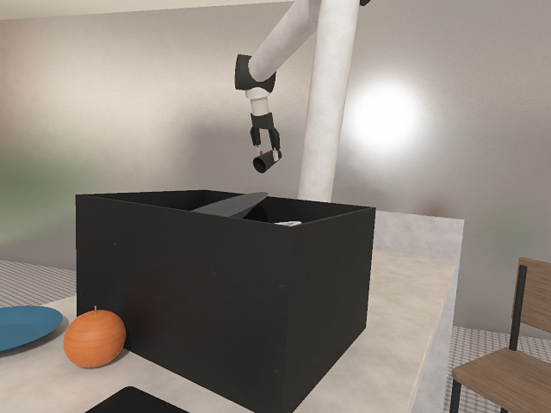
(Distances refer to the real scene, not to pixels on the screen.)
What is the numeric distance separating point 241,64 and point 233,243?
87.1 cm

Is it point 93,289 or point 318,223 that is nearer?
point 318,223

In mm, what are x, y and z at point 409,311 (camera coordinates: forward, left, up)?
(726, -275, -216)

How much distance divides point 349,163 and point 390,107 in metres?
0.532

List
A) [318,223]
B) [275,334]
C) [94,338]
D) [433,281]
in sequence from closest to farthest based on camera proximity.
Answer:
1. [275,334]
2. [318,223]
3. [94,338]
4. [433,281]

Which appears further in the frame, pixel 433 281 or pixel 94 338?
pixel 433 281

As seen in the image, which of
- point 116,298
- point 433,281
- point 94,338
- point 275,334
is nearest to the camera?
point 275,334

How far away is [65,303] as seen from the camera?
68.0cm

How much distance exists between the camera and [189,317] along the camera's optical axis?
1.479 ft

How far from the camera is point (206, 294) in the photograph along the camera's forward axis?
0.433m

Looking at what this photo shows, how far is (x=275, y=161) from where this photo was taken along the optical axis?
134.0cm

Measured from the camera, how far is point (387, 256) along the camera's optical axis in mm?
1195

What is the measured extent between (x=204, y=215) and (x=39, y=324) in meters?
0.378

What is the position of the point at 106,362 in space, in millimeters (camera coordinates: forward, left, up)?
(471, 225, -208)

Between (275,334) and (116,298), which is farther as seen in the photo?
(116,298)

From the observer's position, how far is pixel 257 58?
3.484 ft

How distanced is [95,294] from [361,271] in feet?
1.401

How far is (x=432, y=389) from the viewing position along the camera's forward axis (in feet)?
4.070

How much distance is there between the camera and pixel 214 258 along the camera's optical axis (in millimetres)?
422

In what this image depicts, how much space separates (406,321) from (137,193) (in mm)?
566

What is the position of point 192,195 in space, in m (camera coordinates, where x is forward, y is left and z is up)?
(0.785, 0.184, 0.024)

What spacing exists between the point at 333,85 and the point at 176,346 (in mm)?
598

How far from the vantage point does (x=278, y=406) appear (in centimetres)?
38.7
